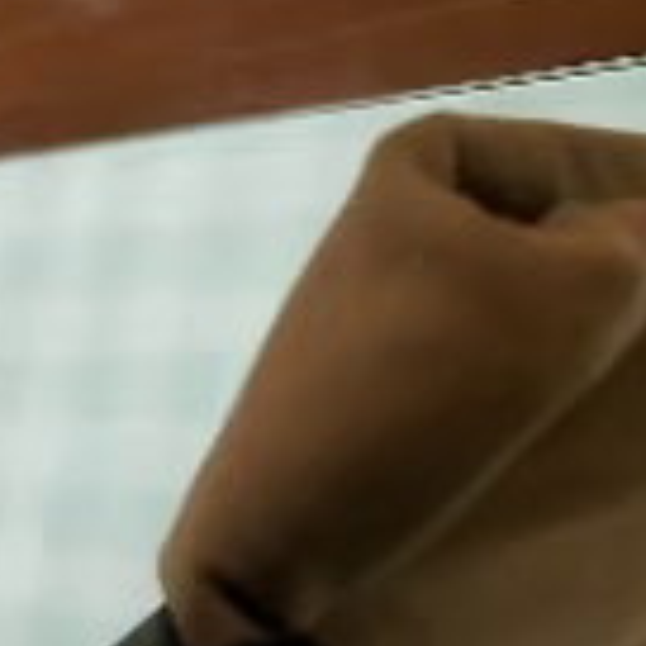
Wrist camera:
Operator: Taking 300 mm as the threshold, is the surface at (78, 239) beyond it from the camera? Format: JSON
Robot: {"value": true}
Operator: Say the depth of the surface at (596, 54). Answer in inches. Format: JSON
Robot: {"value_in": 21.7}
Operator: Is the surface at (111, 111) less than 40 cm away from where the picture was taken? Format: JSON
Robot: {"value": false}
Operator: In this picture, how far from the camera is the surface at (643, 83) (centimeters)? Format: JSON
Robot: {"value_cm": 53.7}
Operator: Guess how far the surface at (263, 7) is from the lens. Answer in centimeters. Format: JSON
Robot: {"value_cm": 66.0}
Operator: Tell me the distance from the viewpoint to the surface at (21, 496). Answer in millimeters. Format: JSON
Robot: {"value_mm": 663}
